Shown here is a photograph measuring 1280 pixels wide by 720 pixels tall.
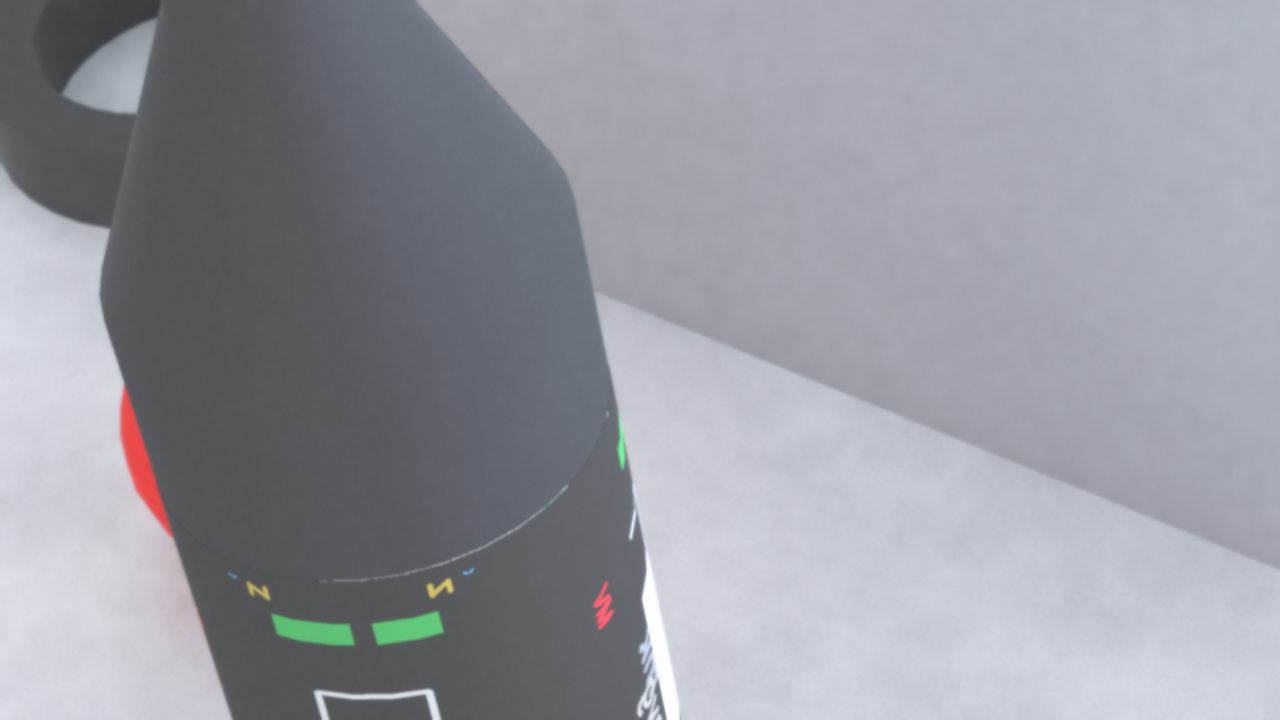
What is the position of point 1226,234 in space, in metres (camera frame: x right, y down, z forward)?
(0.111, -0.024, 0.699)

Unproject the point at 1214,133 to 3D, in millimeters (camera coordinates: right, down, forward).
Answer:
(107, -42, 684)

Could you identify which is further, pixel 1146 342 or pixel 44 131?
pixel 44 131

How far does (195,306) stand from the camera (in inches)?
21.62

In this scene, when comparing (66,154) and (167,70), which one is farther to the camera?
(66,154)

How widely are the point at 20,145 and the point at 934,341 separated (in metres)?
0.244

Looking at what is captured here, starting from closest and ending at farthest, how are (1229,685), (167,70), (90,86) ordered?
(167,70)
(1229,685)
(90,86)

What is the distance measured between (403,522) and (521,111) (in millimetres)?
269

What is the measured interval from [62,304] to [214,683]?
0.451 feet

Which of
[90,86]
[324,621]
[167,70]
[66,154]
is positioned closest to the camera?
[167,70]

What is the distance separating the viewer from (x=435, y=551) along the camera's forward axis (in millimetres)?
571

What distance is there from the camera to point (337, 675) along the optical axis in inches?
23.17

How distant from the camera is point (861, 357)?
798mm

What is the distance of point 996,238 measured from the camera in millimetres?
743

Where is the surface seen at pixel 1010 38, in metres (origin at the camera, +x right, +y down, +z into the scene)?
(0.071, -0.061, 0.703)

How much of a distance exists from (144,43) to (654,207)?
0.193 metres

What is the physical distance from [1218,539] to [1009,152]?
3.81 inches

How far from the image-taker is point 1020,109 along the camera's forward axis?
714 mm

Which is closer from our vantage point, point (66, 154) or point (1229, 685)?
point (1229, 685)

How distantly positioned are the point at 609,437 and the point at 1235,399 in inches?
7.15

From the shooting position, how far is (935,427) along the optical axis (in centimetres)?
79.6

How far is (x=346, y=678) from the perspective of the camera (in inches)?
23.16

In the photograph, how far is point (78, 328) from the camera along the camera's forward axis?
0.865m
